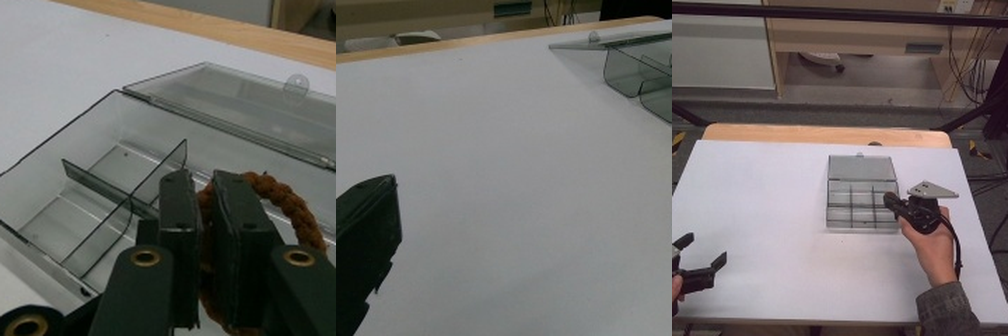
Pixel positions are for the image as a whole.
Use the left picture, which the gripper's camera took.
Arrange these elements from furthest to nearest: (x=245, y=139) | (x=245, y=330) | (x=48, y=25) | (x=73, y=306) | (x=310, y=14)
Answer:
1. (x=310, y=14)
2. (x=48, y=25)
3. (x=245, y=139)
4. (x=73, y=306)
5. (x=245, y=330)

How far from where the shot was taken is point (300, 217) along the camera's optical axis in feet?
0.303

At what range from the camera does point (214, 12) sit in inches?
58.37

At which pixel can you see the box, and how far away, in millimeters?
[60, 219], 232 millimeters

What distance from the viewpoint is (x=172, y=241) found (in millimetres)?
74

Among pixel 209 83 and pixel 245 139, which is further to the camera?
pixel 209 83

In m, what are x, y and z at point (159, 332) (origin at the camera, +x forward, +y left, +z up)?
(0.052, 0.001, -0.024)

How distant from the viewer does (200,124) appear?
231 millimetres

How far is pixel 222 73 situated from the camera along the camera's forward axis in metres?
0.333

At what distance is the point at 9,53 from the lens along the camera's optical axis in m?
0.408

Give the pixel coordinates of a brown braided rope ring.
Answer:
(288, 204)

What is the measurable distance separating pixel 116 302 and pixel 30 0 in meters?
0.568

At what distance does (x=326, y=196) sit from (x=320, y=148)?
69mm

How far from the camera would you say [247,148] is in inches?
8.57

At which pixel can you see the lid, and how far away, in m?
(267, 120), 0.285 m

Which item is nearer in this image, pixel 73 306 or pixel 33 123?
pixel 73 306

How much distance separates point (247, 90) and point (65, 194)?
17.6cm

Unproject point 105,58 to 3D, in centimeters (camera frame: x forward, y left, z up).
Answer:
(38.1, 6.6, 11.5)

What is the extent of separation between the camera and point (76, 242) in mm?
219
